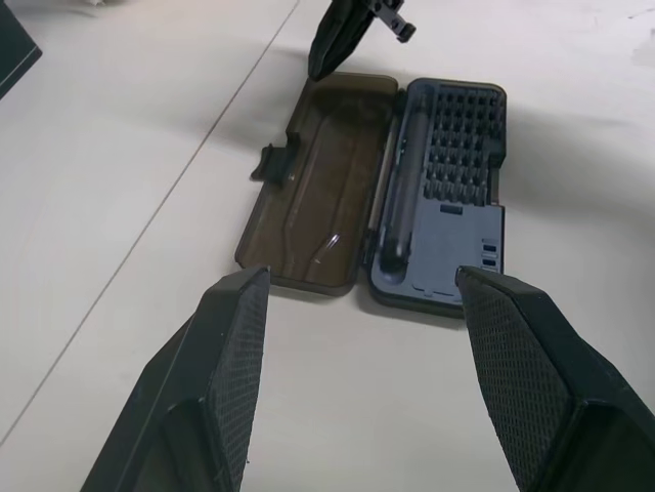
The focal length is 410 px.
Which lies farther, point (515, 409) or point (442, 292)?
point (442, 292)

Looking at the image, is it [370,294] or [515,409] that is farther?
[370,294]

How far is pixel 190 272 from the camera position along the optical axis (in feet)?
0.882

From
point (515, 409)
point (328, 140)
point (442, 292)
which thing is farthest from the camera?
point (328, 140)

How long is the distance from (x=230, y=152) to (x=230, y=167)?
0.017m

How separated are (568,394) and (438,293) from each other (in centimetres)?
17.7

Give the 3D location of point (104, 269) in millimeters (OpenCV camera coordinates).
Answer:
(-154, 15, 278)

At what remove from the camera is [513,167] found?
0.943 feet

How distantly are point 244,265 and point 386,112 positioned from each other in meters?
0.167

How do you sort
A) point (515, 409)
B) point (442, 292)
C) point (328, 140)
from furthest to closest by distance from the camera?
point (328, 140)
point (442, 292)
point (515, 409)

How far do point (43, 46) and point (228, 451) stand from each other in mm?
541

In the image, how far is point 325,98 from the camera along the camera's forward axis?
0.335m

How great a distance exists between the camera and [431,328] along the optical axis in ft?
0.761

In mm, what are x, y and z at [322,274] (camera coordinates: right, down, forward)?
(-3, 16, 251)

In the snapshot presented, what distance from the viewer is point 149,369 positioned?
0.065 metres

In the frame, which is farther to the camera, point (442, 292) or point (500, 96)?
point (500, 96)

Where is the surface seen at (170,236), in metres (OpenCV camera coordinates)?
(-0.111, -0.008, 0.286)

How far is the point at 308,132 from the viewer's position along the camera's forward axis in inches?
12.41

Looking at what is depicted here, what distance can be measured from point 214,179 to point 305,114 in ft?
0.297

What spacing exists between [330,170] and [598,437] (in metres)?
0.253

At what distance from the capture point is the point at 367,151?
30.2cm

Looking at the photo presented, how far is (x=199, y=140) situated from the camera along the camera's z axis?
33.4 centimetres

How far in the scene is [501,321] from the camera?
7.9 centimetres
